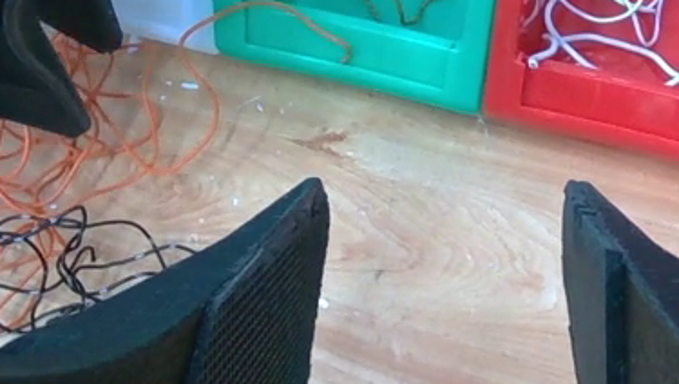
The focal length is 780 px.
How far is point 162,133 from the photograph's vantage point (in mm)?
375

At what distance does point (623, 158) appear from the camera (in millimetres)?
314

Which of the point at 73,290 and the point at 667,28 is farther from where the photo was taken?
the point at 73,290

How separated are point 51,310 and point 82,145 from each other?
7.7cm

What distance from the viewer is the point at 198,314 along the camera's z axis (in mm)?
88

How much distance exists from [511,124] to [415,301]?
0.283ft

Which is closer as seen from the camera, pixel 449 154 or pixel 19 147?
pixel 449 154

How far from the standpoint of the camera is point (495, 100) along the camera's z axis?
0.985 feet

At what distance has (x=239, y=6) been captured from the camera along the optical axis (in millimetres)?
330

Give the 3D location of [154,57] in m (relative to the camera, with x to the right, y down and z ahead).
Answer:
(-0.087, -0.066, 0.392)

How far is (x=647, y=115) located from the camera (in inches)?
10.96

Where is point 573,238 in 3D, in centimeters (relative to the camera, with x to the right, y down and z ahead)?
(3.7, 0.7, 12.0)

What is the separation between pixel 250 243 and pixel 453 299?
212 millimetres

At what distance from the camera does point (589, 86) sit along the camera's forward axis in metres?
0.282

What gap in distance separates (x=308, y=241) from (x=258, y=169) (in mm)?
228

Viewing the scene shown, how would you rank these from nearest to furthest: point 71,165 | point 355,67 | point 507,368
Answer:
point 507,368 → point 355,67 → point 71,165

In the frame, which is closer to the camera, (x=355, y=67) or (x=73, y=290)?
(x=355, y=67)

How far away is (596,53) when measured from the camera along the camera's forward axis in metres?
0.326

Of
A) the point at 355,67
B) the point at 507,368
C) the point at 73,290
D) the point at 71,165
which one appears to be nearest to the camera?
the point at 507,368

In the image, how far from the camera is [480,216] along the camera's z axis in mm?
323

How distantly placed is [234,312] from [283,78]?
0.931 ft

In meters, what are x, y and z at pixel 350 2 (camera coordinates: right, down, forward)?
(0.006, -0.091, 0.371)
